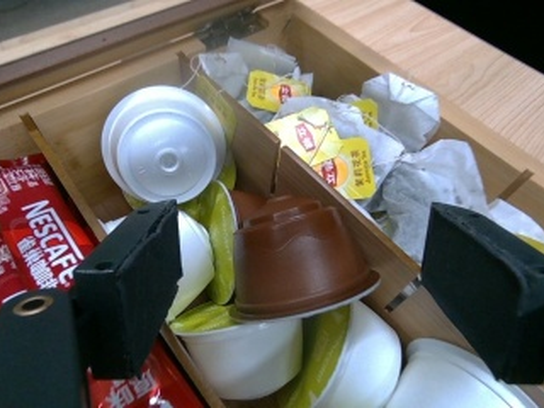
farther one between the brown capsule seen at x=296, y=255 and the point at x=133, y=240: the brown capsule seen at x=296, y=255
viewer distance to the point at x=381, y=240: 12.4 centimeters
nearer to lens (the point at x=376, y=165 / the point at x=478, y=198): the point at x=478, y=198
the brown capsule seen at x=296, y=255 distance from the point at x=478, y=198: 7.4 centimeters
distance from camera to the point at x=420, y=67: 30.1 centimeters
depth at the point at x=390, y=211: 15.0 centimeters
